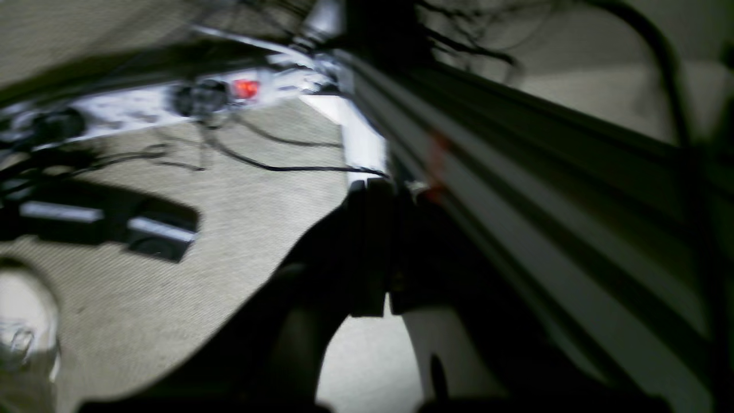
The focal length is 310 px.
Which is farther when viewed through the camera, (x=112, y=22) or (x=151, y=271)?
(x=151, y=271)

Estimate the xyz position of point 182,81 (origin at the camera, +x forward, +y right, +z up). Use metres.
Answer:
(0.451, -0.278, 0.187)

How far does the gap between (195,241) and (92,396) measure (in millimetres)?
563

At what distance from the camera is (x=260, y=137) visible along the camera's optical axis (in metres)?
0.560

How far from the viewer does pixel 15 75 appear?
441 millimetres

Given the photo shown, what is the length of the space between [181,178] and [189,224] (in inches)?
3.75

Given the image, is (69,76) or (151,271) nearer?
(69,76)

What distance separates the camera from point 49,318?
2.002 feet

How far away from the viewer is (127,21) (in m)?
0.459

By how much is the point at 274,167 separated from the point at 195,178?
0.141 m

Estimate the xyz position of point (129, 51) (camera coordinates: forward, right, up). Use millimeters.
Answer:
(471, -373, 242)

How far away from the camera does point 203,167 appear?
56.1 centimetres

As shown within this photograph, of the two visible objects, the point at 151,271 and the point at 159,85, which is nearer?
the point at 159,85

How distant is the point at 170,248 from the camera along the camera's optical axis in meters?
0.606

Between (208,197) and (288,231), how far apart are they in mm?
170

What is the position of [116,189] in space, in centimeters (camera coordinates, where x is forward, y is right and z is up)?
(54.1, -45.1, 3.6)

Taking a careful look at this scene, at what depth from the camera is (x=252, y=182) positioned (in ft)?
1.963

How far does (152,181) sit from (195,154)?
95 mm

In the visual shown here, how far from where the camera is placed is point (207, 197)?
590mm

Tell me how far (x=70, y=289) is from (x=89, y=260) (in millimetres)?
87

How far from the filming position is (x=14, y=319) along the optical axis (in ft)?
1.791
